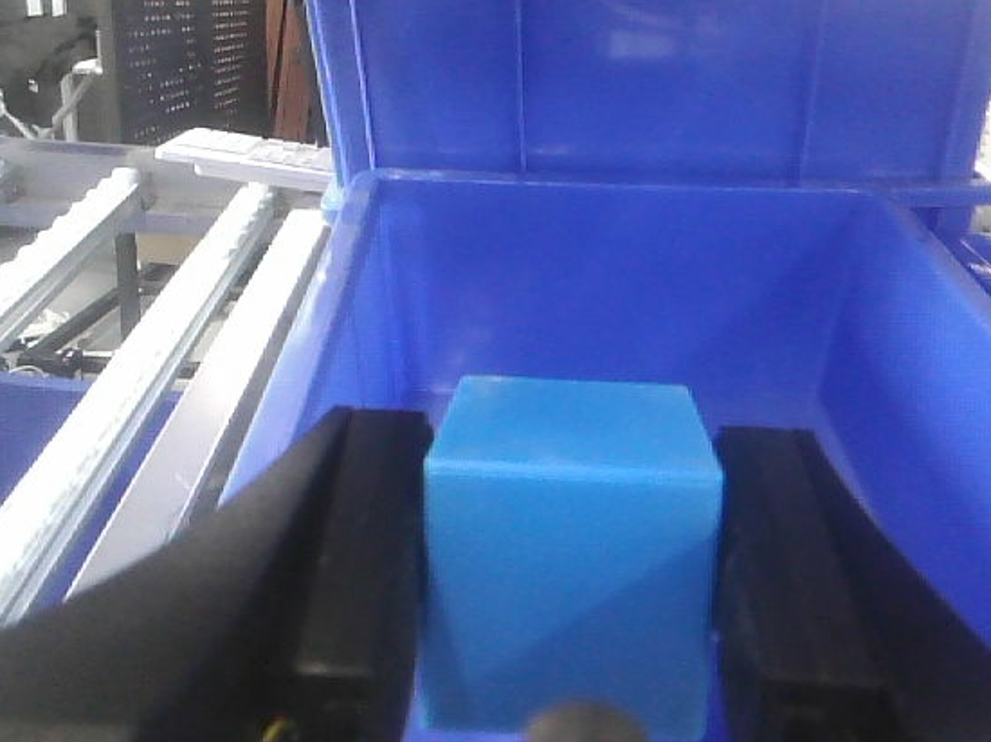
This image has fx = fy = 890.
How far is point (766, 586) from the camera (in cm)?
8.7
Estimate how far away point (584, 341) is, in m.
0.63
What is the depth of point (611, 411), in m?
0.12
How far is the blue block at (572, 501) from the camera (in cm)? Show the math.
True size: about 4.2 cm
Endpoints: (561, 701), (580, 381)
Size in pixels = sqrt((580 - 561)^2 + (701 - 381)^2) = 321 px
Distance = focal length * true size / size in pixels = 890 * 4.2 / 321 = 11.6 cm
